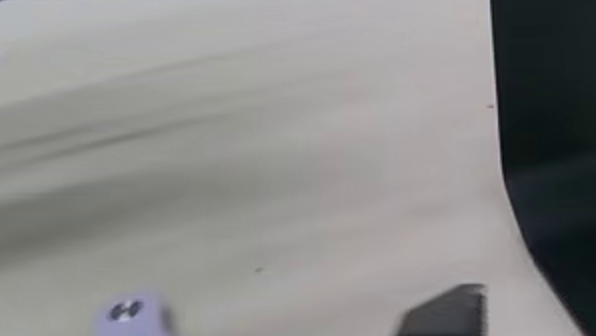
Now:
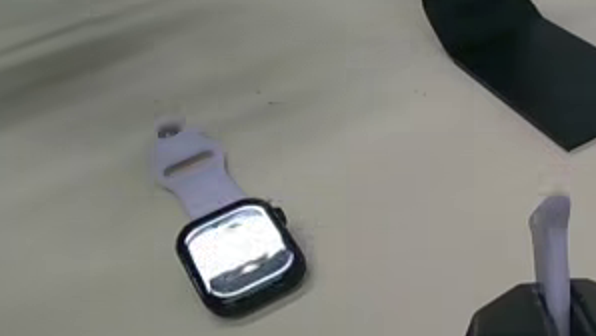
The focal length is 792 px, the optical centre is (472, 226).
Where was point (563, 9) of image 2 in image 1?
out of view
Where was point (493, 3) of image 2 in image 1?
out of view
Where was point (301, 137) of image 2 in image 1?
out of view
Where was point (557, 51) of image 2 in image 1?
out of view
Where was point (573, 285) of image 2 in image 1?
on the gripper
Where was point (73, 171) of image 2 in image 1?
out of view
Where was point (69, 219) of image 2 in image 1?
out of view
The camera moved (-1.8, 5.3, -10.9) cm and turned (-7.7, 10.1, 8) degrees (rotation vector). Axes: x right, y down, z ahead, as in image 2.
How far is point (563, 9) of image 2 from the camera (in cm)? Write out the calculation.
In image 1: out of view, so can't triangulate
Depth by eye ≈ 39.6 cm
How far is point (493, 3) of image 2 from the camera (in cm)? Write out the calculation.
In image 1: out of view, so can't triangulate
Depth by eye ≈ 37.8 cm
